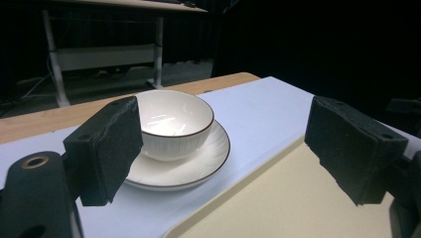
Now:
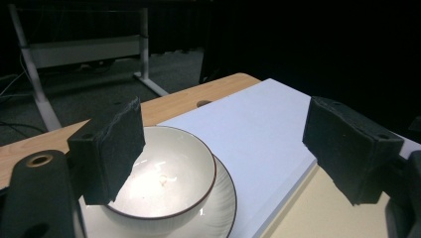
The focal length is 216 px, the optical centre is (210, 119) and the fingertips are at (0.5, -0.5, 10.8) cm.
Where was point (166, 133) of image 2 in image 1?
[176, 95]
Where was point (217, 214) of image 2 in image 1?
[214, 159]
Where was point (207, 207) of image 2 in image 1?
[206, 154]
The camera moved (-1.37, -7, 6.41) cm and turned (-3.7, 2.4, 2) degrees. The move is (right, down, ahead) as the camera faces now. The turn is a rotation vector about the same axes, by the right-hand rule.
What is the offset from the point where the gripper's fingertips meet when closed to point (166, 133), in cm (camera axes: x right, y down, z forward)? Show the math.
Match in image 1: (176, 95)
Lens distortion: small
Corrected for the turn = (176, 95) rotated by (3.7, -2.4, -2) degrees = (165, 82)
Parallax in y = 82 - 133 = -51 px
Pixels from centre = 82 - 119 = -37 px
Depth = (focal length * move down - pixels from centre * move ahead) / parallax = (216 * (-7) - (-37) * 6.41) / (-51) = (-1512 - (-237.17)) / (-51) = -1274.83 / (-51) = 25.0 cm
Right of the camera = (x - centre x) * depth / focal length = (166 - 210) * 25.0 / 216 = -5.1 cm
Down from the camera = (y - centre y) * depth / focal length = (133 - 119) * 25.0 / 216 = 1.6 cm
From the fingertips = (right, down, depth) - fingertips = (-5.1, 1.6, 25.0) - (0.5, -0.5, 10.8) = (-5.6, 2.1, 14.2) cm
Between the fingers? no
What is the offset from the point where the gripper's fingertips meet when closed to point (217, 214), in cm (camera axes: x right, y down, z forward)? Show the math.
Match in image 1: (214, 159)
Lens distortion: small
Corrected for the turn = (214, 159) rotated by (3.7, -2.4, -2) degrees = (206, 145)
Parallax in y = 145 - 214 = -69 px
Pixels from centre = 145 - 119 = 26 px
Depth = (focal length * move down - pixels from centre * move ahead) / parallax = (216 * (-7) - 26 * 6.41) / (-69) = (-1512 - 166.66) / (-69) = -1678.66 / (-69) = 24.3 cm
Right of the camera = (x - centre x) * depth / focal length = (217 - 210) * 24.3 / 216 = 0.8 cm
Down from the camera = (y - centre y) * depth / focal length = (214 - 119) * 24.3 / 216 = 10.7 cm
From the fingertips = (right, down, depth) - fingertips = (0.8, 10.7, 24.3) - (0.5, -0.5, 10.8) = (0.3, 11.2, 13.5) cm
Between the fingers? no
